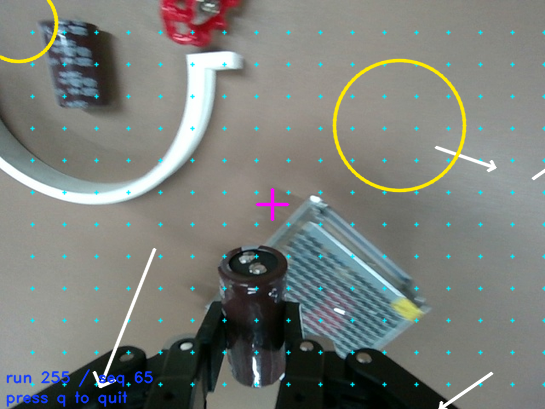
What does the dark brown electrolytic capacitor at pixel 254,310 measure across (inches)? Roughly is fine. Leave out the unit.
1
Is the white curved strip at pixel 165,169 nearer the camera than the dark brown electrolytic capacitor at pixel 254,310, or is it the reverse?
dark brown electrolytic capacitor
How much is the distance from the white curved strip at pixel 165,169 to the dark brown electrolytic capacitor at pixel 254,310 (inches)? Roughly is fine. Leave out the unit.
5
